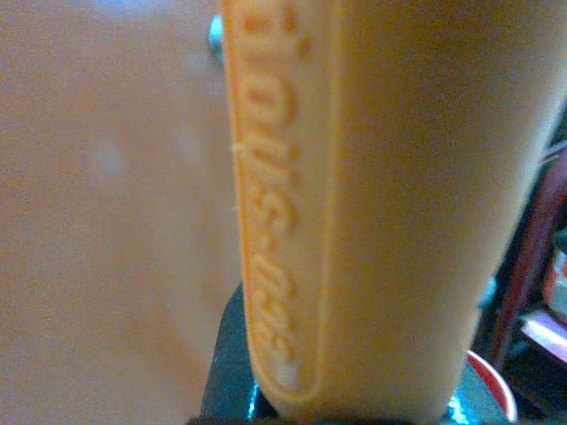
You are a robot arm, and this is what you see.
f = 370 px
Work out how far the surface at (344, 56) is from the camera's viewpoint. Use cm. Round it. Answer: 4 centimeters
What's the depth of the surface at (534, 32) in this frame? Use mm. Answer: 38 millimeters
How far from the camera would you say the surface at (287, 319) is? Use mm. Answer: 62 millimeters
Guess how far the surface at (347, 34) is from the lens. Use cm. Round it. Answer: 4 centimeters
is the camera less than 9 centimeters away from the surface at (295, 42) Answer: yep
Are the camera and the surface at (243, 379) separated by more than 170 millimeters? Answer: nope
